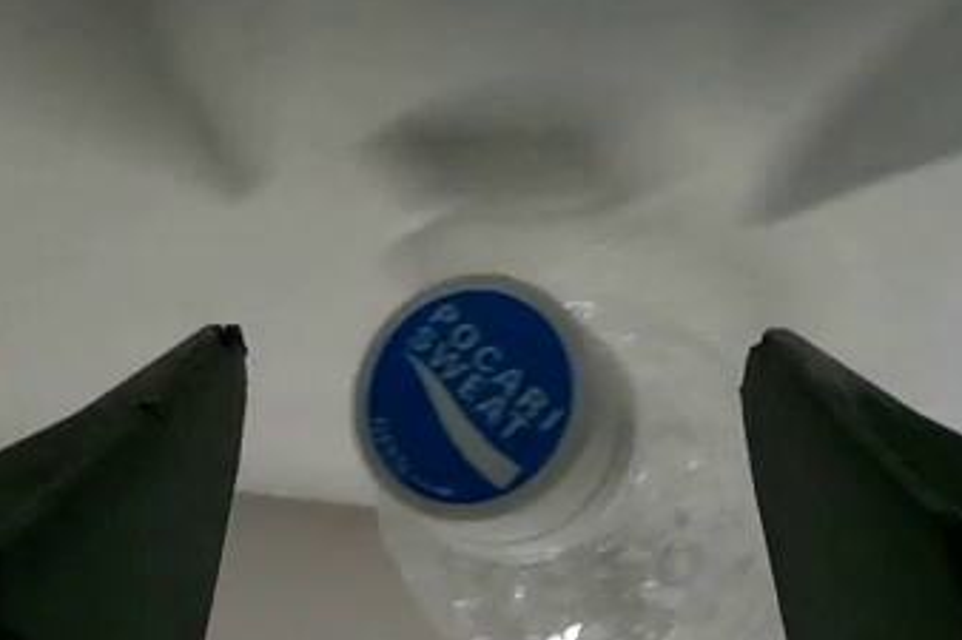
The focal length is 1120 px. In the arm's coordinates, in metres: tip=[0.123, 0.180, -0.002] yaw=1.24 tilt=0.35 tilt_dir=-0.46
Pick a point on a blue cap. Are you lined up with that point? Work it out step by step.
Blue cap: pixel (493, 399)
Spot straight below the gripper: (497, 220)
Offset right in the image ~ 0.002 m
Offset up in the image ~ 0.029 m (as if seen from straight overhead; perspective puts the point's pixel below the landing spot)
Image right, in the arm's axes = (cos(yaw), sin(yaw)) = (cos(1.24), sin(1.24)) = (0.325, 0.946)
Image up, in the arm's axes = (-sin(yaw), cos(yaw)) = (-0.946, 0.325)
Move = offset right * image right + offset up * image up = 0.002 * (0.325, 0.946) + 0.029 * (-0.946, 0.325) = (-0.027, 0.011) m
Target = tip + move = (0.123, 0.180) + (-0.027, 0.011) = (0.096, 0.191) m
Length of the move = sqrt((-0.027)**2 + 0.011**2) = 0.029 m
Lined up (within 0.02 m)? 0.029 >= 0.02, so no
